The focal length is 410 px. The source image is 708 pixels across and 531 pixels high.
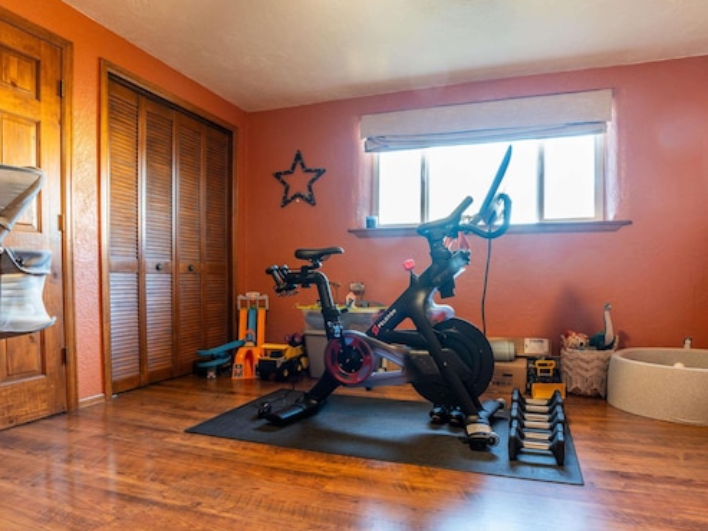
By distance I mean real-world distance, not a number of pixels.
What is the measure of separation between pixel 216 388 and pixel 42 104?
77.2 inches

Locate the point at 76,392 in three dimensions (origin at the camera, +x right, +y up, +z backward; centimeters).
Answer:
(-159, -73, -252)

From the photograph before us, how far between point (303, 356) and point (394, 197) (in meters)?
1.51

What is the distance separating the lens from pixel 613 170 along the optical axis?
2.85 m

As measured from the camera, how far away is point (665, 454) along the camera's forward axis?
168 centimetres

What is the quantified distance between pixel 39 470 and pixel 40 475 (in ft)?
0.21

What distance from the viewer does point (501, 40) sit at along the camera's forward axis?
262cm

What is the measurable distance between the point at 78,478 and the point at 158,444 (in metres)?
0.36

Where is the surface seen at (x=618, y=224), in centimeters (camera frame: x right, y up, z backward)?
(187, 29, -279)

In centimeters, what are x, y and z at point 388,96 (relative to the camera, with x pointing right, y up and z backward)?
(30, 140, -345)

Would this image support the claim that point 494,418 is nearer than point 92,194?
Yes

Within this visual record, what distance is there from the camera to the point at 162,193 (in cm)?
321

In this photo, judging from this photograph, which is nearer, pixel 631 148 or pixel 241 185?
pixel 631 148

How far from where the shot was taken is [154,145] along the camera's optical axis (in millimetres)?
3131

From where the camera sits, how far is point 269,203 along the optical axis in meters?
3.84

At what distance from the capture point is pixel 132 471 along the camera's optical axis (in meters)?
1.69

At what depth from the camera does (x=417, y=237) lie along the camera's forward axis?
3.31 metres

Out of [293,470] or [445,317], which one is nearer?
[293,470]

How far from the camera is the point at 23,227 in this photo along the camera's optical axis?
2.23 metres

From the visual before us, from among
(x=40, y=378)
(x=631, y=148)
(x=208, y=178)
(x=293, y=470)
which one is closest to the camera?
(x=293, y=470)

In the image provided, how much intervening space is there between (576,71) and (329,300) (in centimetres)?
246

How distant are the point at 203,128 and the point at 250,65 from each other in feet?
2.42

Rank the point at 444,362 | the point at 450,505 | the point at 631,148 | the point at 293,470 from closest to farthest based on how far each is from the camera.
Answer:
the point at 450,505 → the point at 293,470 → the point at 444,362 → the point at 631,148
